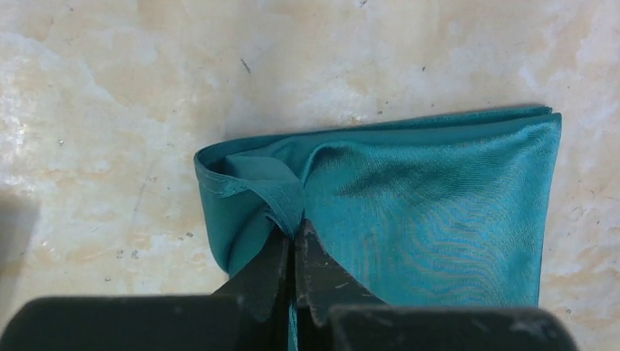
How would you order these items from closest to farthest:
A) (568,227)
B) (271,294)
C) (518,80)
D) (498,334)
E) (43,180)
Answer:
(498,334) < (271,294) < (43,180) < (518,80) < (568,227)

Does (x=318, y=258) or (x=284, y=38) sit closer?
(x=318, y=258)

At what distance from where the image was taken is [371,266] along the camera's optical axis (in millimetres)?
208

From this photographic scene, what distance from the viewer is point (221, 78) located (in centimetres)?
17.3

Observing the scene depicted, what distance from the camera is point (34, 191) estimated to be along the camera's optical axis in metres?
0.172

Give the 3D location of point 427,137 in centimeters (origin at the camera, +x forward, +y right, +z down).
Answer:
(19.1, 5.6, -1.8)

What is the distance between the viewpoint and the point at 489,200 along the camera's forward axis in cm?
20.8

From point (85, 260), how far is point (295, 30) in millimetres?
147

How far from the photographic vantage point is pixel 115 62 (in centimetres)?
16.4

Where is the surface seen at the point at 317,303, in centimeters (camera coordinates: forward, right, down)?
(7.4, 0.1, 2.4)

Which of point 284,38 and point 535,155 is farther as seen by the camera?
point 535,155

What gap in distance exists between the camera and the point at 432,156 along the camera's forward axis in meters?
0.192

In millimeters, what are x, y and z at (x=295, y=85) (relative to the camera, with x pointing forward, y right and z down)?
(180, -7, -41)

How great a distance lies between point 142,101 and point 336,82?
3.46 inches

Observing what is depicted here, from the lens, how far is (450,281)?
8.65 inches

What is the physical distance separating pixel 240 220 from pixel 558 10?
7.08 inches

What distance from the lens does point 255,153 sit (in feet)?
0.584

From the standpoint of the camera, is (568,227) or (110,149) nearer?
(110,149)

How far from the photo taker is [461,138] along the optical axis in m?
0.194

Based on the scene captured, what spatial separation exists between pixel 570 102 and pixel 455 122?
6.4 centimetres

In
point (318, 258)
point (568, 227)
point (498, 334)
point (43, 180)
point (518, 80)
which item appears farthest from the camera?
point (568, 227)

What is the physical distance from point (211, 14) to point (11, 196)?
122 millimetres

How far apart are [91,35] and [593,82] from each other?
0.241m
